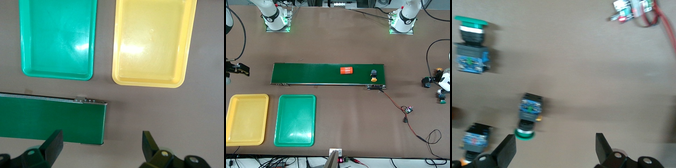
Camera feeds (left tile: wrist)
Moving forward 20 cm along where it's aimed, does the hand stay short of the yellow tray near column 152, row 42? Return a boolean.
true
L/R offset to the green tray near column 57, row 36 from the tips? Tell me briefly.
Best guess: 18.3 cm left.
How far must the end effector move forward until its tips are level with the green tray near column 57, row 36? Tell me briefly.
That'd be 34.5 cm.
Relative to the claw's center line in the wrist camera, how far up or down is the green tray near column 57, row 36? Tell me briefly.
Around 19.2 cm up, I think.
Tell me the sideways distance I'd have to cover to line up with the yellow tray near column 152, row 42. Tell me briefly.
Just about 15.8 cm right.
